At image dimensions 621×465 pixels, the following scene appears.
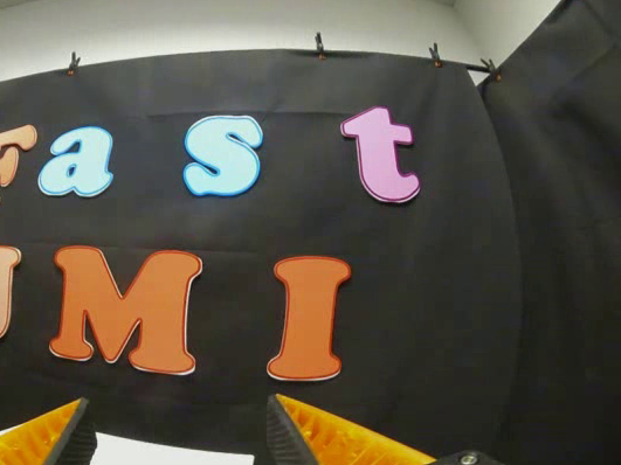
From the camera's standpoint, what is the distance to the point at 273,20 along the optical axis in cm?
175.3

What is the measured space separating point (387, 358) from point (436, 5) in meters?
2.435

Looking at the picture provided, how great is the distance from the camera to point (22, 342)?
0.670 metres

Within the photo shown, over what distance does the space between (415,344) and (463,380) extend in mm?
175

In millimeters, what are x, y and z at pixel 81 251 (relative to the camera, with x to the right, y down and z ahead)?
(-520, 52, 737)

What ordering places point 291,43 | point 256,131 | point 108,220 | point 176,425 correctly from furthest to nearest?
point 291,43 → point 256,131 → point 108,220 → point 176,425

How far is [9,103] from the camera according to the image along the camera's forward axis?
83.9cm

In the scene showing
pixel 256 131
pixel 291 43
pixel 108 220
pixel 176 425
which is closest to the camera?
pixel 176 425

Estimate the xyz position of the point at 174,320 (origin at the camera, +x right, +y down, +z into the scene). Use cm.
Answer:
(-27.7, 21.4, 72.8)

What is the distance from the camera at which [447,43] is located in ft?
6.090

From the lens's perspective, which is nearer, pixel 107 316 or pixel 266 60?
pixel 107 316

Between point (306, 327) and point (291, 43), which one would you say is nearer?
point (306, 327)

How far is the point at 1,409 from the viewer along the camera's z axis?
2.117 feet

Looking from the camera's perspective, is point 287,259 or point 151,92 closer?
point 287,259

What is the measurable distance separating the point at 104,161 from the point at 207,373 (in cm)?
63.5

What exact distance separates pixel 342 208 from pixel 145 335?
21.03 inches

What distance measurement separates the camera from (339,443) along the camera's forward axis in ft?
0.361

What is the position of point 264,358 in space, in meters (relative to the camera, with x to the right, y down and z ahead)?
(-0.081, 0.295, 0.736)

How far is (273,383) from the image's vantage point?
28.65 inches

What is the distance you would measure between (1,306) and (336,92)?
42.85 inches

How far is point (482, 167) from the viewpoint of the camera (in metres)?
0.918

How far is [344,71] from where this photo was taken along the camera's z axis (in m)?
0.971

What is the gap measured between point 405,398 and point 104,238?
0.807 metres
